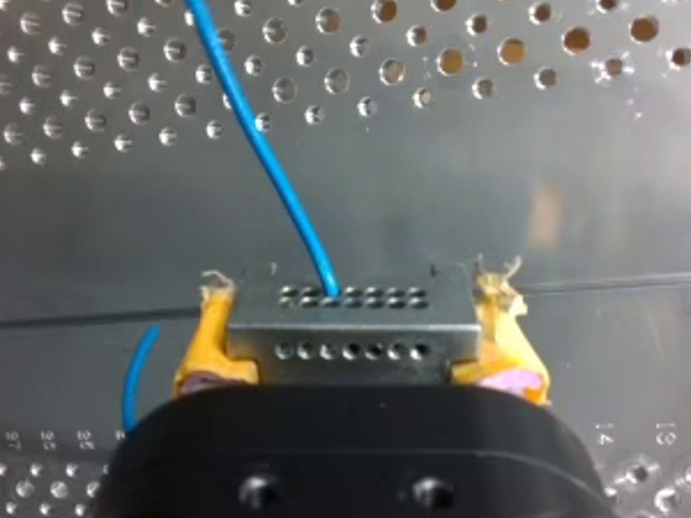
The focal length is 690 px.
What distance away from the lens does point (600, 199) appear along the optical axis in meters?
0.240

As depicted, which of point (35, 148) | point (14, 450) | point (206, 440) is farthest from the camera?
point (14, 450)

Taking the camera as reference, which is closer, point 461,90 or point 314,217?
point 461,90

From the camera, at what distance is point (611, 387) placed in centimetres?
25.0

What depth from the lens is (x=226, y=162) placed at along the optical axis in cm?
27.5

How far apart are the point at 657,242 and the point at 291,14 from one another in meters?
0.153

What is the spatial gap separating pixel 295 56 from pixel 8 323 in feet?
0.593

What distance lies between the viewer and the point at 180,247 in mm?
287

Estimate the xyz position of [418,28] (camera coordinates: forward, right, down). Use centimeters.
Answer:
(24.7, 2.6, -8.1)

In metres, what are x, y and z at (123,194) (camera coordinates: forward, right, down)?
(0.290, -0.092, -0.027)

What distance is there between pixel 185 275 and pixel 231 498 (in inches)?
8.74

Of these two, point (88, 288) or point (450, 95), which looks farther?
point (88, 288)

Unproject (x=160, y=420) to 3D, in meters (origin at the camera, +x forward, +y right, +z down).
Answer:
(0.087, -0.023, 0.020)

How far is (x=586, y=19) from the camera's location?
0.232m

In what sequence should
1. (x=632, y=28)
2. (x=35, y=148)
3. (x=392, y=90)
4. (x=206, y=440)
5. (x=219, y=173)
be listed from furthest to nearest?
(x=35, y=148) > (x=219, y=173) > (x=392, y=90) > (x=632, y=28) > (x=206, y=440)

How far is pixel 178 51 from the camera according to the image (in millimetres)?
274

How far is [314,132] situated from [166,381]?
0.126 m

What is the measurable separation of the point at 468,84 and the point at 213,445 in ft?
0.632

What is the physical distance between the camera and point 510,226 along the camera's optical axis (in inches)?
9.84

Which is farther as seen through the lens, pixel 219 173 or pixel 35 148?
pixel 35 148

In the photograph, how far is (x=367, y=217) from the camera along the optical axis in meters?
0.264

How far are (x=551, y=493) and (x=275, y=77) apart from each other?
216 millimetres

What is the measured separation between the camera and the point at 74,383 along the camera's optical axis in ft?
1.031
